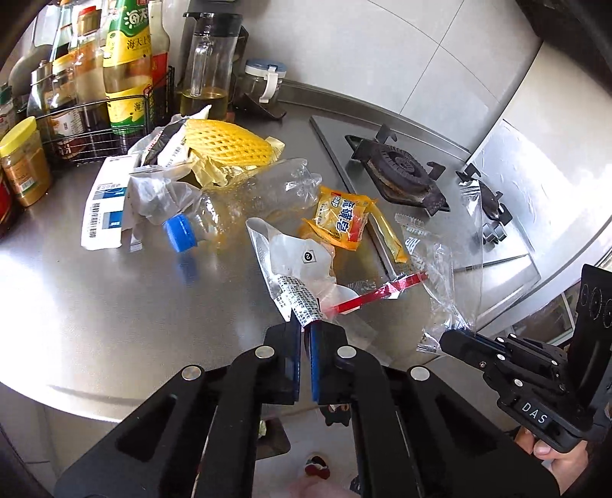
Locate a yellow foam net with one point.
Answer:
(226, 141)

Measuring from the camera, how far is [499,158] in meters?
0.649

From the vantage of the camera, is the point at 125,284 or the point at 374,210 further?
the point at 374,210

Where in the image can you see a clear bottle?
(244, 202)

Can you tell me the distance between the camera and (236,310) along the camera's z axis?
189mm

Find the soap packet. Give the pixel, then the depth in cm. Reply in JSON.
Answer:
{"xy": [339, 222], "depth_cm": 24.8}

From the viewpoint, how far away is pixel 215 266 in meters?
0.206

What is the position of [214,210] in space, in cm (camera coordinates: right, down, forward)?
(-7.5, -2.9, 18.0)

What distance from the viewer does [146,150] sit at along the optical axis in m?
0.189

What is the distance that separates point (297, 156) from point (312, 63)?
0.306 meters

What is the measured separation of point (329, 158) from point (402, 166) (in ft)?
0.470

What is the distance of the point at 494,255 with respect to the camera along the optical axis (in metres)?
0.400

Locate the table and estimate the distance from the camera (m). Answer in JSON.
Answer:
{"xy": [114, 306], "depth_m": 0.148}

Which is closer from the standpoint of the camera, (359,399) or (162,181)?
(359,399)

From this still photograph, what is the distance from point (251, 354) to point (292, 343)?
1.7cm

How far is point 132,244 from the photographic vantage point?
0.185 metres

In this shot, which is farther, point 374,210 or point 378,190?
point 378,190

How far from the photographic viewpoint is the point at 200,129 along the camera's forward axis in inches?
7.10

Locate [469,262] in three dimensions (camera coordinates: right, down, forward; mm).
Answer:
(283, 27, 339)

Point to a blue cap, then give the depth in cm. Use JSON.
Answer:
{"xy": [179, 233], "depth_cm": 16.8}

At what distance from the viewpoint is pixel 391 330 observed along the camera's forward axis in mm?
225

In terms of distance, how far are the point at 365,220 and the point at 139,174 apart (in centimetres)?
24.2
